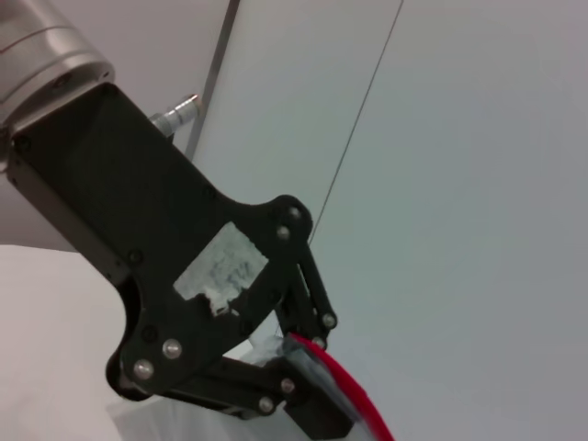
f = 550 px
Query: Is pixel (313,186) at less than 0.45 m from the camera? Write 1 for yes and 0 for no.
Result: 0
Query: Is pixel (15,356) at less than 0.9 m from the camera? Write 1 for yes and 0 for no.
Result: 1
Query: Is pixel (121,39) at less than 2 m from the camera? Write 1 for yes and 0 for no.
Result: 1
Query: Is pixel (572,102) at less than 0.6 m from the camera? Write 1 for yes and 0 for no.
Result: 1
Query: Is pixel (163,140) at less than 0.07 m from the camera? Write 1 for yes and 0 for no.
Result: 0
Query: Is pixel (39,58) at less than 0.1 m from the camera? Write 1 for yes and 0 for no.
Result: 0
